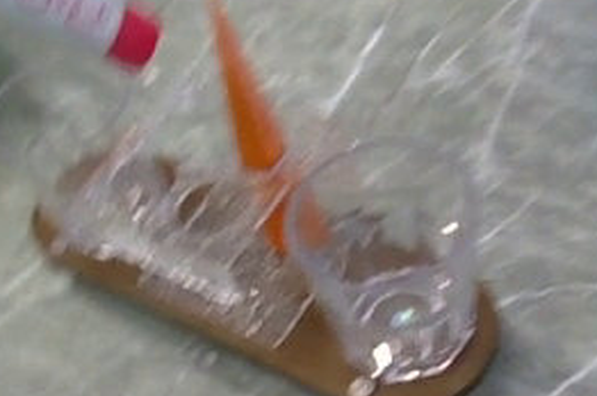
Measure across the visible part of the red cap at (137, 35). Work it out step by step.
Real span ≈ 2.5 cm
Edges: (126, 64), (148, 11)
Apparent span = √((148 − 126)² + (64 − 11)²) = 57 px
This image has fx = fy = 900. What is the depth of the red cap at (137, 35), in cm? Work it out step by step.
Depth = focal length × real span / apparent span = 900 × 2.5 / 57 = 39.5 cm
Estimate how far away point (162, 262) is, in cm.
43.4
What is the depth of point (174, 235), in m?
0.42
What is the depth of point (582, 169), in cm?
52.2
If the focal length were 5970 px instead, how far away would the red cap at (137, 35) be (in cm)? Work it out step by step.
Depth = focal length × real span / apparent span = 5970 × 2.5 / 57 = 261.8 cm
